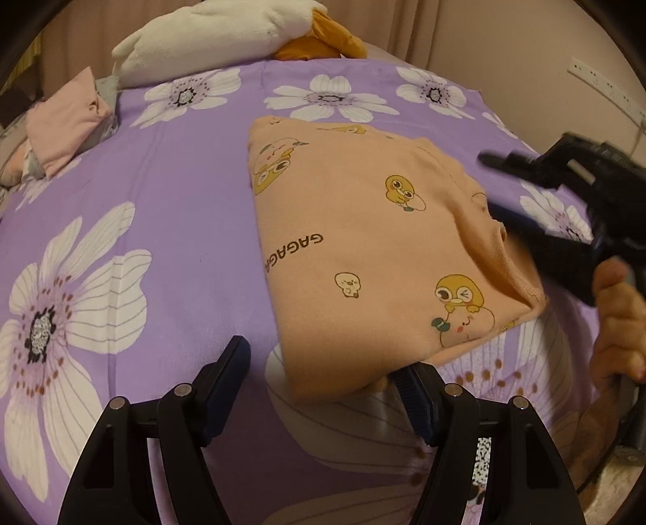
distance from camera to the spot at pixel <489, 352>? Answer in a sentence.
The spot at pixel <489, 352> sits 11.4 cm from the camera.
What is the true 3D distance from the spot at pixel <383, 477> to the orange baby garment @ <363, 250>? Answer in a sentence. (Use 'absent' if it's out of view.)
The distance separating the spot at pixel <383, 477> and the orange baby garment @ <363, 250> is roughly 10.7 cm.
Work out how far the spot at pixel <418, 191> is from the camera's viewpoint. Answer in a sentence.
The spot at pixel <418, 191> has a depth from the camera of 14.1 cm.
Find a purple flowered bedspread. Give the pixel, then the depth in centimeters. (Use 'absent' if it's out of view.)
<169, 210>, 16.3 cm
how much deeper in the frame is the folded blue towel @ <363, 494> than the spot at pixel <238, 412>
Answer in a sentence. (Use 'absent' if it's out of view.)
absent
